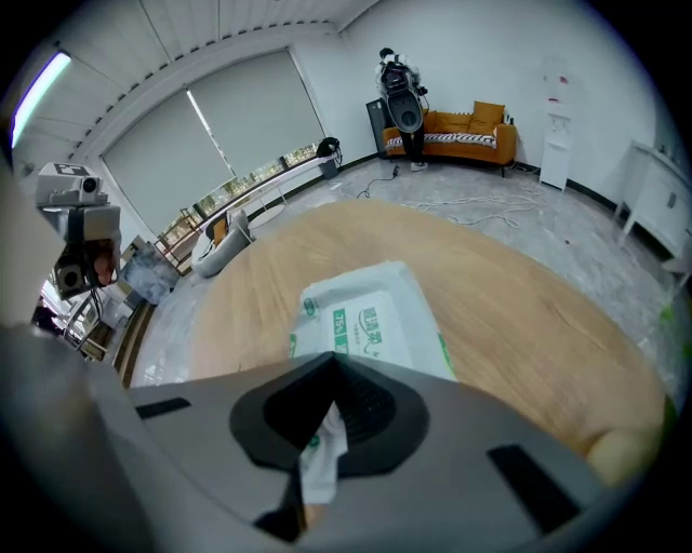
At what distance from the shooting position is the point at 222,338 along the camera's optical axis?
248 millimetres

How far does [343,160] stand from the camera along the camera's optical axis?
9.102 feet

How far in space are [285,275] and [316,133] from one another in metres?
3.375

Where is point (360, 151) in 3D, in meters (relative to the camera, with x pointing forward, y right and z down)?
(2.809, 0.509, -2.511)

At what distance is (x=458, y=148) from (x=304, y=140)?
2461 mm

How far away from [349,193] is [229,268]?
1.752m

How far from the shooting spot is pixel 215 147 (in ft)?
5.863

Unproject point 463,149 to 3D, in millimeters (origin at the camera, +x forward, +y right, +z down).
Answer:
(1257, 1422, -1404)

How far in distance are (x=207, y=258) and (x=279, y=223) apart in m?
0.878

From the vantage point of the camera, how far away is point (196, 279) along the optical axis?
181.5 cm

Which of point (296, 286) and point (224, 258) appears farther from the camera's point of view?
point (224, 258)

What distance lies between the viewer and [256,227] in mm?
1494

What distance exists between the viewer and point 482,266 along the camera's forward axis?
0.163 metres

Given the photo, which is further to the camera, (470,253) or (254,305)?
(254,305)

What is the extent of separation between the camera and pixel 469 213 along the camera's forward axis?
900mm

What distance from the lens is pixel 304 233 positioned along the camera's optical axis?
1.246ft

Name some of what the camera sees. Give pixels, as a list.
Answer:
- pack (372, 315)

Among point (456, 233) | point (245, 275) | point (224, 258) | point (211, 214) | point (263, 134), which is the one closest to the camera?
point (456, 233)
